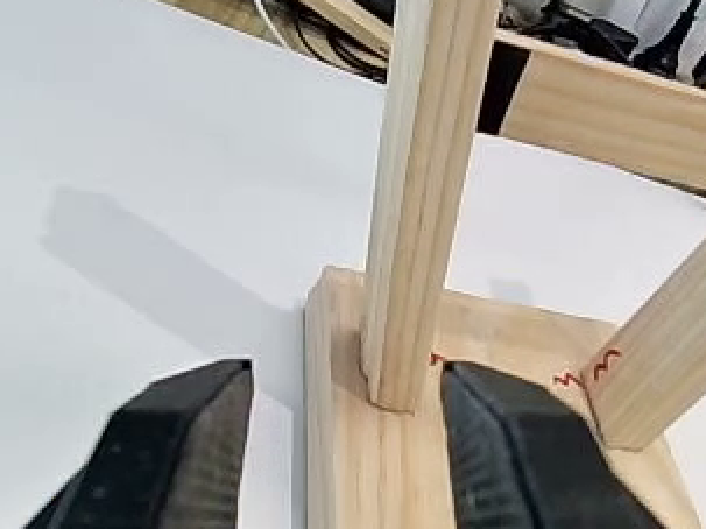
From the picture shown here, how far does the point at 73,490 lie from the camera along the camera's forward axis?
6.5 cm

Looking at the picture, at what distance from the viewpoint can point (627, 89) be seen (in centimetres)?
19.0

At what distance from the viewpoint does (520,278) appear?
1.164 ft

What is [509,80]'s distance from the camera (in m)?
0.188

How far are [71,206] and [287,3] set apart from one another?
270 millimetres

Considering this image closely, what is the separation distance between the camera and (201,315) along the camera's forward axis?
27.6 centimetres

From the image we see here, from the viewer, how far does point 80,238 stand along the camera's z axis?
0.288m

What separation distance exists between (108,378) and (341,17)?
0.329 meters

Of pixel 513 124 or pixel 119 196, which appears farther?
pixel 119 196

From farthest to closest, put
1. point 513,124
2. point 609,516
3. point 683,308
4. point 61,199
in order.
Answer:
point 61,199 > point 683,308 > point 513,124 > point 609,516

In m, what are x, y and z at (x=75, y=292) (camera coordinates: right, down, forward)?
(-0.104, 0.011, 0.266)

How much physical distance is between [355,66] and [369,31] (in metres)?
0.027

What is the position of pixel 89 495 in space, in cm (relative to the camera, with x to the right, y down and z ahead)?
(-2.5, 2.2, 6.5)

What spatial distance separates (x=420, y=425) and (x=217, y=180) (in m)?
0.165

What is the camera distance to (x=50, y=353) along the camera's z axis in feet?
0.796

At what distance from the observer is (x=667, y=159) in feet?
0.659

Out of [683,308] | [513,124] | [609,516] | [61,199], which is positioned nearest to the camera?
[609,516]

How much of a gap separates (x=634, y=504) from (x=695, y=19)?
566 millimetres

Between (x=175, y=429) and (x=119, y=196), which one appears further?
(x=119, y=196)

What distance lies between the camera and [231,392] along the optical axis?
90mm

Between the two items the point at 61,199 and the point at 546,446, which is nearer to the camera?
the point at 546,446

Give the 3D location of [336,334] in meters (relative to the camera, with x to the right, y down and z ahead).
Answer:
(-0.006, 0.026, 0.257)

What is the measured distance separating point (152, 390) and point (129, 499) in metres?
0.023
